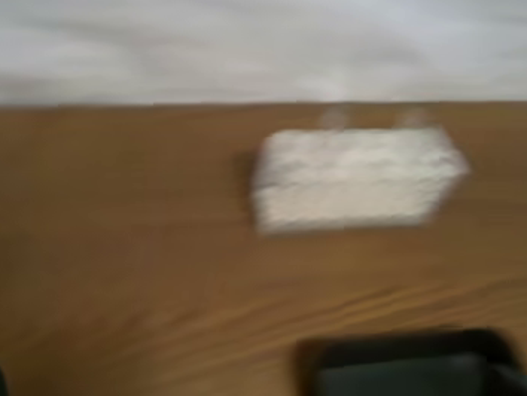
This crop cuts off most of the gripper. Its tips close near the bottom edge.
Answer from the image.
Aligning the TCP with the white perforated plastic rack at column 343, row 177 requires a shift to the right.
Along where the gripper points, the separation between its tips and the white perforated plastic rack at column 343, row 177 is 33.6 cm.
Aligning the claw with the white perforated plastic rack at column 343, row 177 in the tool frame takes 7.2 cm right and 8.9 cm down.
